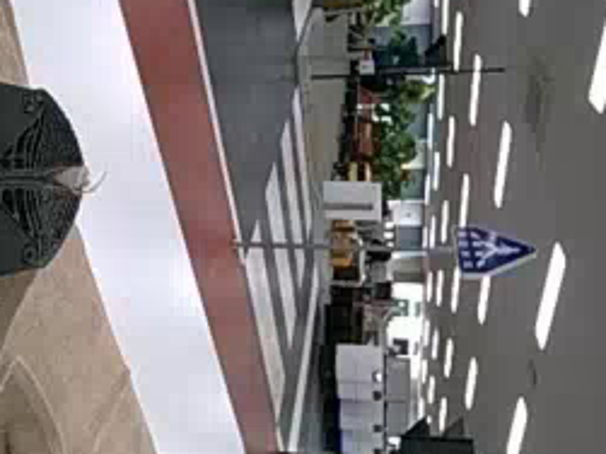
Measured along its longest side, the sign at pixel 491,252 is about 0.47 m.
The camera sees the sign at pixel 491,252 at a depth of 3.36 m.
